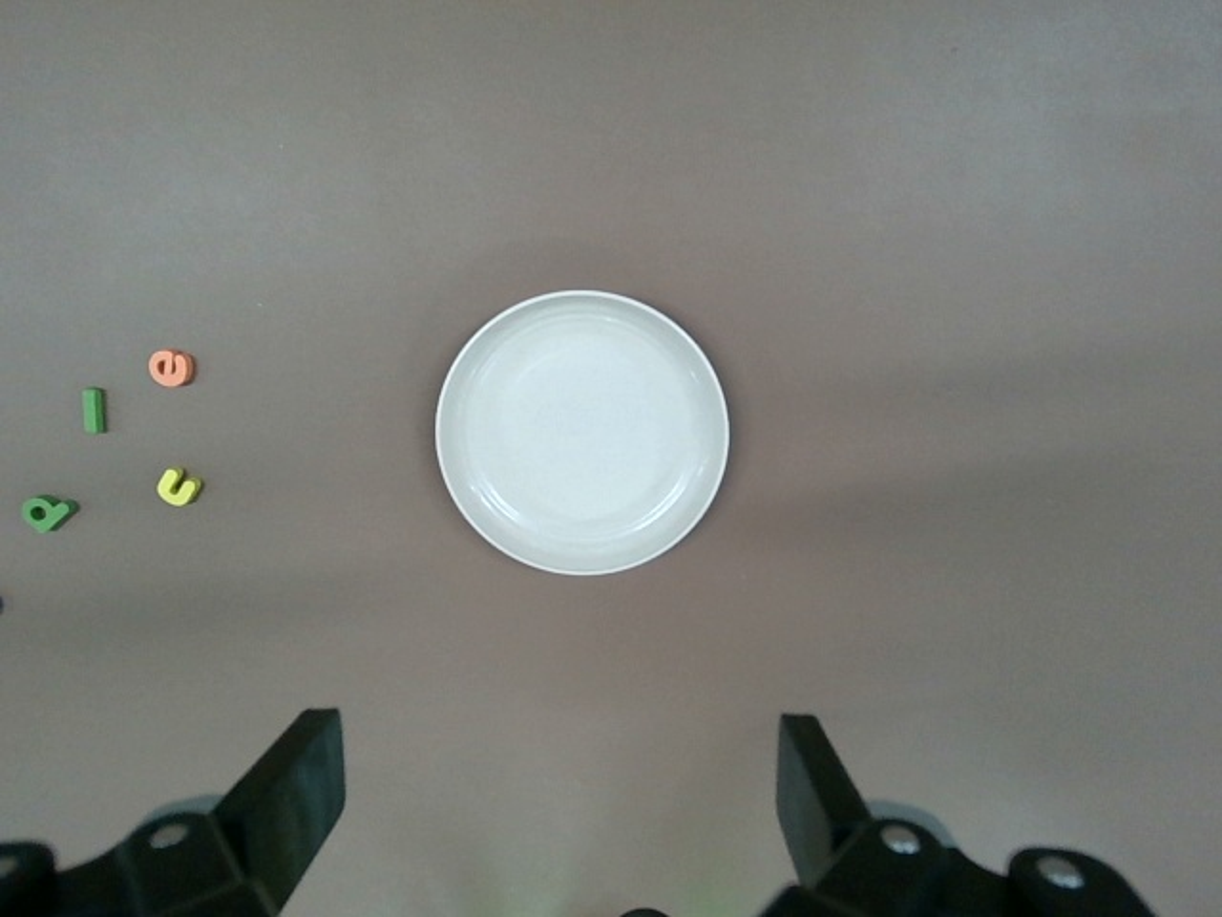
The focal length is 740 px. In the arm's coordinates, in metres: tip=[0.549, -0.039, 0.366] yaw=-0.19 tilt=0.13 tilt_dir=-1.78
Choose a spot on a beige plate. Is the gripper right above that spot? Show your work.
Beige plate: pixel (581, 432)
Where the gripper would land: (596, 422)
Error right in the image: about -0.011 m
Error up in the image: about -0.007 m
Image right, in the arm's axes = (cos(yaw), sin(yaw)) = (cos(-0.19), sin(-0.19)) = (0.982, -0.189)
Image up, in the arm's axes = (-sin(yaw), cos(yaw)) = (0.189, 0.982)
Move = error right * image right + error up * image up = -0.011 * (0.982, -0.189) + (-0.007) * (0.189, 0.982) = (-0.012, -0.005) m
Target = tip + move = (0.549, -0.039) + (-0.012, -0.005) = (0.537, -0.044) m
Length of the move = sqrt((-0.012)^2 + (-0.005)^2) = 0.013 m
Lined up (within 0.02 m)? 0.013 < 0.02, so yes
